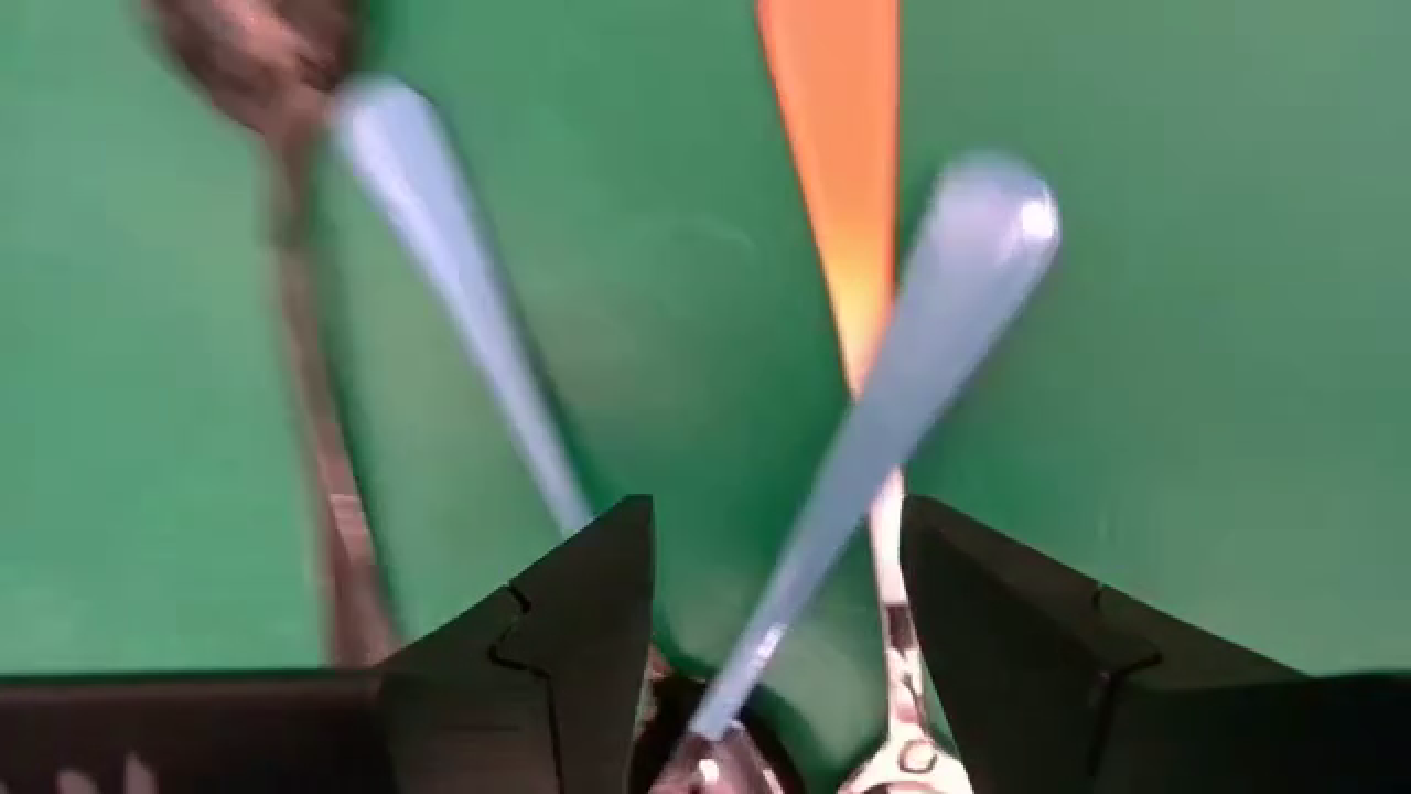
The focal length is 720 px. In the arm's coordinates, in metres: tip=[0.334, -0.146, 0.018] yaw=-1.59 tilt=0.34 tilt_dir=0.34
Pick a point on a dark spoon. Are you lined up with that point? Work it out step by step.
Dark spoon: pixel (298, 263)
Where the gripper would land: (782, 505)
Offset right in the image: about -0.091 m
Offset up in the image: about 0.045 m
Image right, in the arm's axes = (cos(yaw), sin(yaw)) = (cos(-1.59), sin(-1.59)) = (-0.019, -1.000)
Image up, in the arm's axes = (-sin(yaw), cos(yaw)) = (1.000, -0.019)
Move = offset right * image right + offset up * image up = -0.091 * (-0.019, -1.000) + 0.045 * (1.000, -0.019) = (0.047, 0.090) m
Goal = tip + move = (0.334, -0.146) + (0.047, 0.090) = (0.381, -0.056) m
Distance to move = sqrt(0.047^2 + 0.090^2) = 0.102 m
Lined up (within 0.02 m)? 0.102 >= 0.02, so no
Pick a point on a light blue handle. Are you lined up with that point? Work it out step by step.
Light blue handle: pixel (885, 420)
Where the gripper would land: (782, 505)
Offset right in the image: about 0.018 m
Offset up in the image: about 0.015 m
Image right, in the arm's axes = (cos(yaw), sin(yaw)) = (cos(-1.59), sin(-1.59)) = (-0.019, -1.000)
Image up, in the arm's axes = (-sin(yaw), cos(yaw)) = (1.000, -0.019)
Move = offset right * image right + offset up * image up = 0.018 * (-0.019, -1.000) + 0.015 * (1.000, -0.019) = (0.015, -0.018) m
Goal = tip + move = (0.334, -0.146) + (0.015, -0.018) = (0.349, -0.164) m
Distance to move = sqrt(0.015^2 + (-0.018)^2) = 0.023 m
Lined up (within 0.02 m)? 0.023 >= 0.02, so no
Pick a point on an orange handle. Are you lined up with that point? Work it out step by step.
Orange handle: pixel (838, 133)
Where the gripper would land: (782, 505)
Offset right in the image: about 0.010 m
Offset up in the image: about 0.064 m
Image right, in the arm's axes = (cos(yaw), sin(yaw)) = (cos(-1.59), sin(-1.59)) = (-0.019, -1.000)
Image up, in the arm's axes = (-sin(yaw), cos(yaw)) = (1.000, -0.019)
Move = offset right * image right + offset up * image up = 0.010 * (-0.019, -1.000) + 0.064 * (1.000, -0.019) = (0.064, -0.011) m
Goal = tip + move = (0.334, -0.146) + (0.064, -0.011) = (0.398, -0.157) m
Distance to move = sqrt(0.064^2 + (-0.011)^2) = 0.065 m
Lined up (within 0.02 m)? 0.065 >= 0.02, so no
